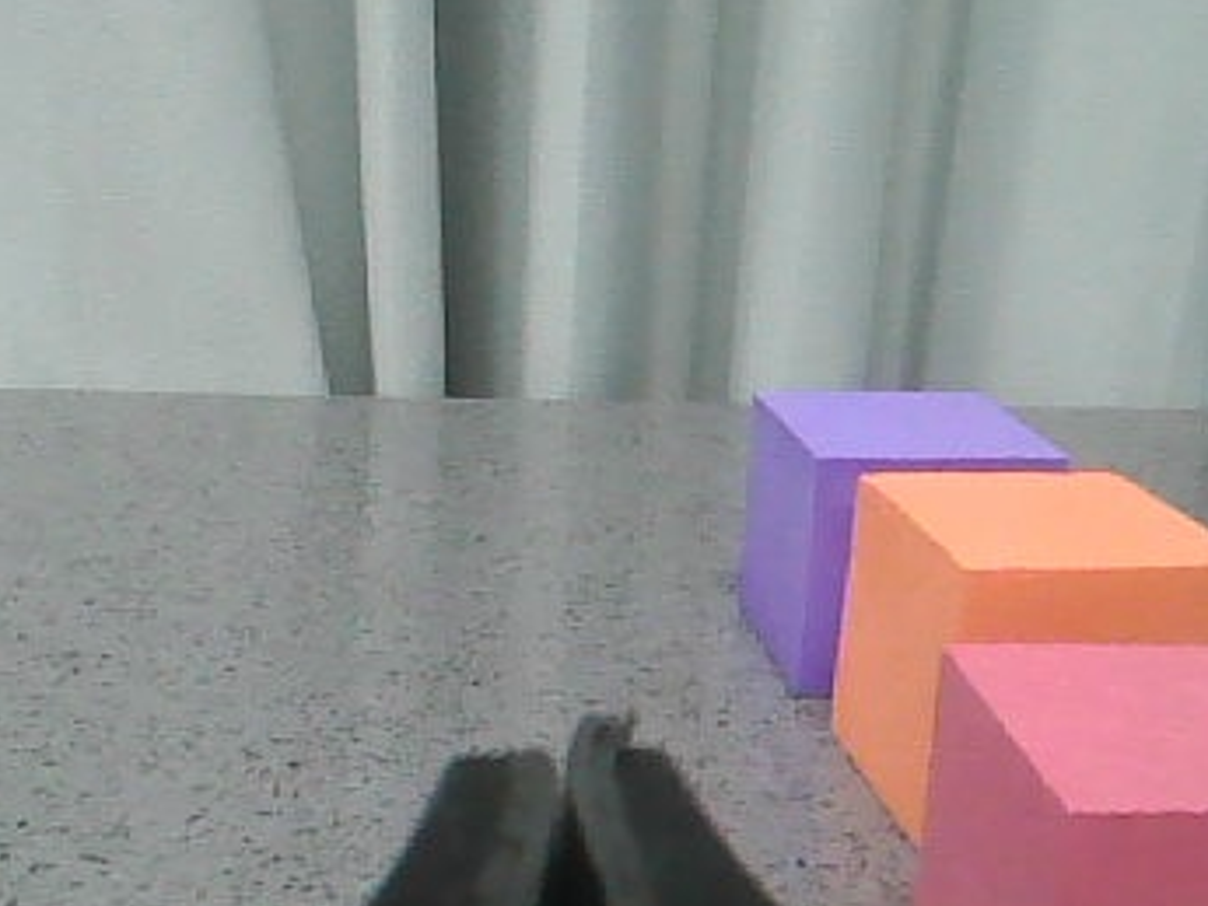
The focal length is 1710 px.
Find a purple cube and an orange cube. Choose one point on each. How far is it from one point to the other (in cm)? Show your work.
Purple cube: pixel (817, 439), depth: about 40.7 cm
Orange cube: pixel (1006, 554), depth: about 32.6 cm
Difference across the image: about 3.3 cm
Depth difference = 40.7 - 32.6 = 8.1 cm
Total distance = sqrt(difference across the image^2 + depth difference^2) = sqrt(3.3^2 + 8.1^2) = 8.7 cm
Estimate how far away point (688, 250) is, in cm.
67.8
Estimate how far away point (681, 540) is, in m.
0.51
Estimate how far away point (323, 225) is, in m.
0.65
